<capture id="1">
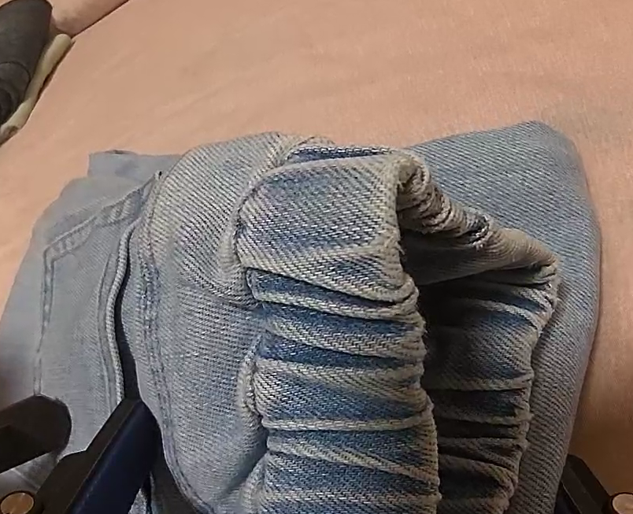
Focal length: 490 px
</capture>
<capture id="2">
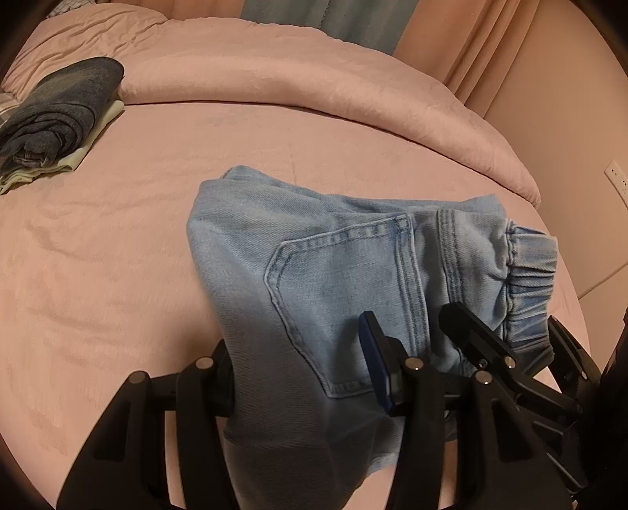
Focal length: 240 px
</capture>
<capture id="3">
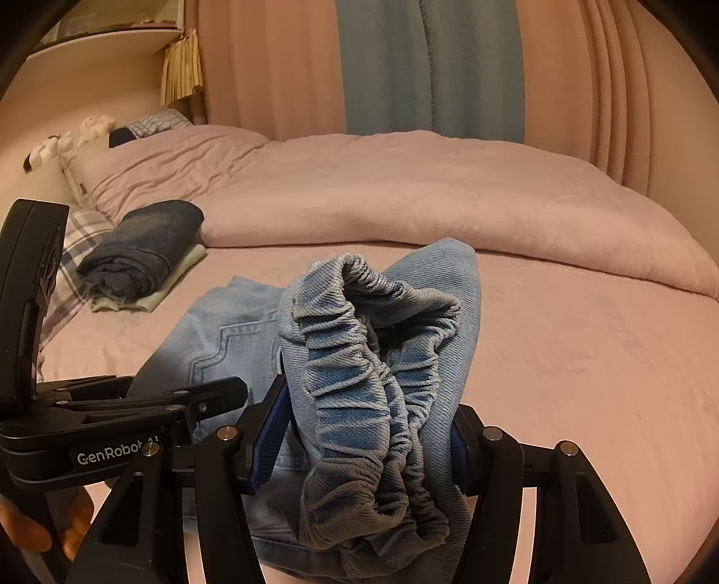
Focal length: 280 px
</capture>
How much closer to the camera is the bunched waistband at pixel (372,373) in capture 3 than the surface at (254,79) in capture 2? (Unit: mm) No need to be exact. 168 mm
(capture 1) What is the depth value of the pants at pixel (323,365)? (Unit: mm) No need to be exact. 72 mm
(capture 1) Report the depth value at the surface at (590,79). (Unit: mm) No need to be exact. 133 mm
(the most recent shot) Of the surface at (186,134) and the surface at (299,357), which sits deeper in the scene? the surface at (186,134)
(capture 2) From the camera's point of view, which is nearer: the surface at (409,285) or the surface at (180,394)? the surface at (180,394)
